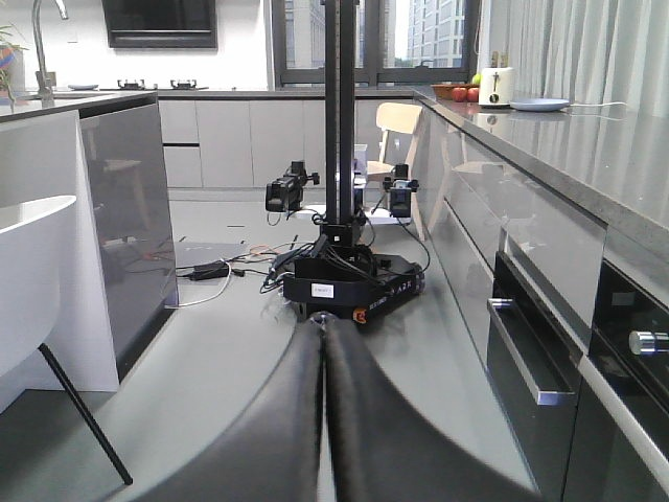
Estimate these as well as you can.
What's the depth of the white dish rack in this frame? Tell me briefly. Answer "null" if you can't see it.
null

Guess how far the spot at pixel (624, 40) is from the lens. Tell me briefly.
Around 2.03 meters.

